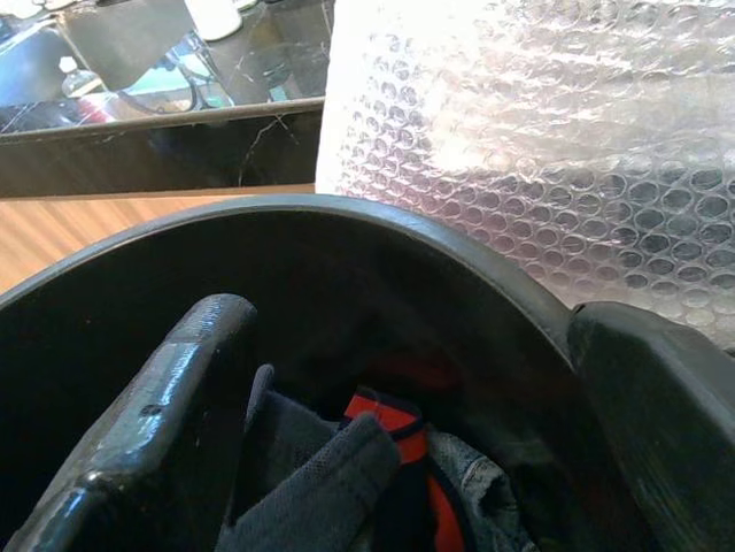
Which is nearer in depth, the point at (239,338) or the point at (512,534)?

The point at (239,338)

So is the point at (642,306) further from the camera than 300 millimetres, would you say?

No

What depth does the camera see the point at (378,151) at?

~195 millimetres

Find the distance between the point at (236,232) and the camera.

~186 millimetres

